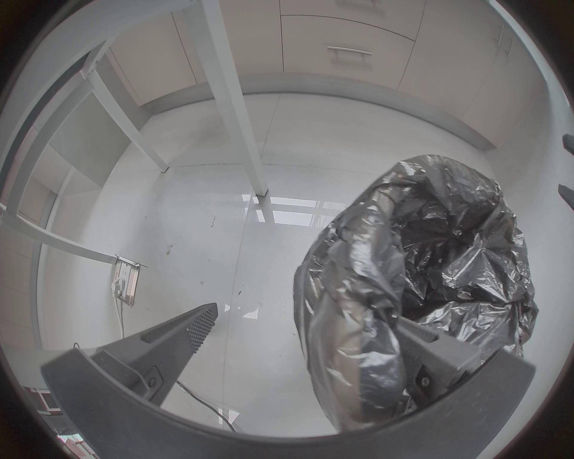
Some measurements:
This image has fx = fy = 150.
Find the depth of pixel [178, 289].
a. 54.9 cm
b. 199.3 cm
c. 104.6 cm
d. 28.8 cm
d
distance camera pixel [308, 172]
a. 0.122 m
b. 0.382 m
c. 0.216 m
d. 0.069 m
b
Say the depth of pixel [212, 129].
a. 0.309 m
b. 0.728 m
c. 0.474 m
c
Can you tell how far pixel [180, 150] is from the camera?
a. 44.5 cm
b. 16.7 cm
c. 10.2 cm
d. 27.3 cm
a
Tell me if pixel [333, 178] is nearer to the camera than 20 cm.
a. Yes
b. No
b
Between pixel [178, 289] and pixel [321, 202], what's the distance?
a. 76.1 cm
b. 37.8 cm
b
